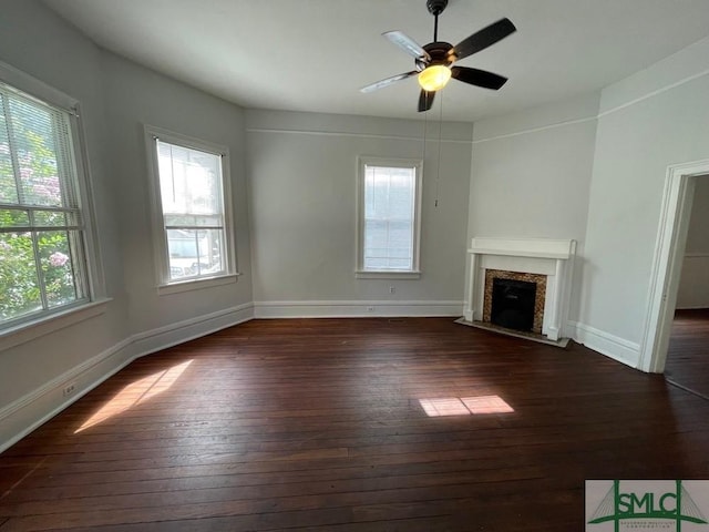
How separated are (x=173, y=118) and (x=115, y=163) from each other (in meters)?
0.85

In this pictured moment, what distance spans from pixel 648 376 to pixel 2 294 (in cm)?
538

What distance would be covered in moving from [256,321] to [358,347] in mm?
1759

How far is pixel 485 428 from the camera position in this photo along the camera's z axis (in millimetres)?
2049

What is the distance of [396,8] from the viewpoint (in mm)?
2059

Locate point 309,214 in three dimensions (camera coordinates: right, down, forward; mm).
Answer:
(-680, -781, 4258)

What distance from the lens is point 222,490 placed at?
155 cm

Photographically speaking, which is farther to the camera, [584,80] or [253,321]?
[253,321]

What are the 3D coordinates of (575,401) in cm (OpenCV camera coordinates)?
(186, 114, 237)

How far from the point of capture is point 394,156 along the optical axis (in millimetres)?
4270

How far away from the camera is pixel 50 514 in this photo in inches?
55.7

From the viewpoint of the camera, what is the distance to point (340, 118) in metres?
4.12

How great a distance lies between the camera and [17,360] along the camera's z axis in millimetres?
1900

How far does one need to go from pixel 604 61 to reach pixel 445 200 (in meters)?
2.17

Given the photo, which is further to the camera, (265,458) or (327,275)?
(327,275)

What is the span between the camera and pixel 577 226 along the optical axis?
11.6 ft

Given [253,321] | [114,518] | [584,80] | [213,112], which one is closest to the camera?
[114,518]

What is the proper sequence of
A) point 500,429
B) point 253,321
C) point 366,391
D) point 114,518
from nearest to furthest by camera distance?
1. point 114,518
2. point 500,429
3. point 366,391
4. point 253,321

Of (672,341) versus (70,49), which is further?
(672,341)

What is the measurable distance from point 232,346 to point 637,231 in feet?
15.2

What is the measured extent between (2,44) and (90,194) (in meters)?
1.05

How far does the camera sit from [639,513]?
1409mm

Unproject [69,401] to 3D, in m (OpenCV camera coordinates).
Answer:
(-2.31, 1.10, 2.28)
